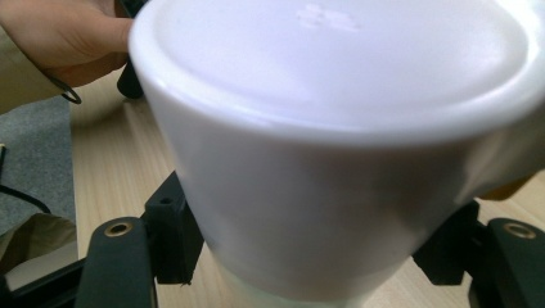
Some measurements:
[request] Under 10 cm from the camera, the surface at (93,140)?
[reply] No.
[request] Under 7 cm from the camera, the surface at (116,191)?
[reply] No.
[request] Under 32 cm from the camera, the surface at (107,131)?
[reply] Yes.
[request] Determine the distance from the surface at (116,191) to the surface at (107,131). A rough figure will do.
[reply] 6 cm.
